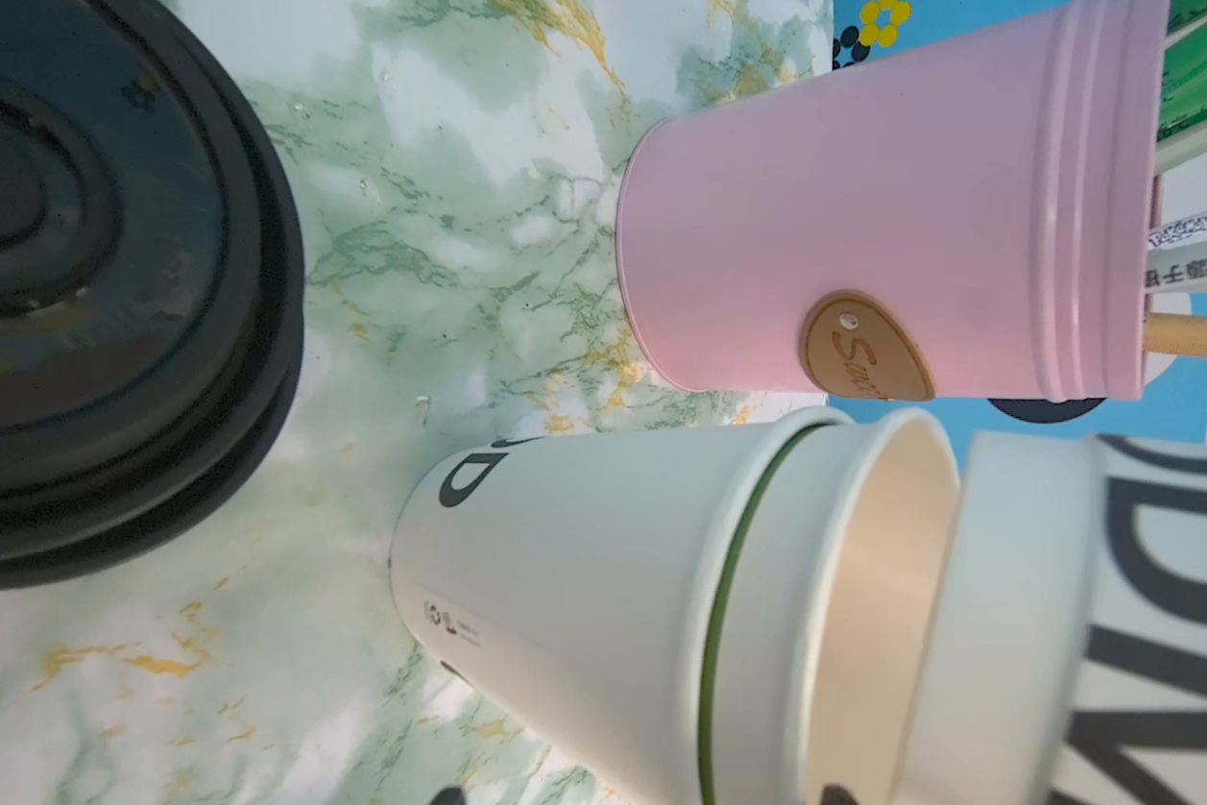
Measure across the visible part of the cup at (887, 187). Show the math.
Actual size ≈ 15.4 cm
Endpoints: (621, 185), (1152, 189)
Size in the image = √((1152 - 621)² + (189 - 185)²) = 531 px
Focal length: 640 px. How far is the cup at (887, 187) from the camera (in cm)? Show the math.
Distance from the camera = focal length × actual size / size in the image = 640 × 15.4 / 531 = 18.6 cm
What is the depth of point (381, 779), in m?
0.18
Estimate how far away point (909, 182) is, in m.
0.17
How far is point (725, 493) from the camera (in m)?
0.11
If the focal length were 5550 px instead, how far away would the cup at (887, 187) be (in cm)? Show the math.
Distance from the camera = focal length × actual size / size in the image = 5550 × 15.4 / 531 = 161.0 cm
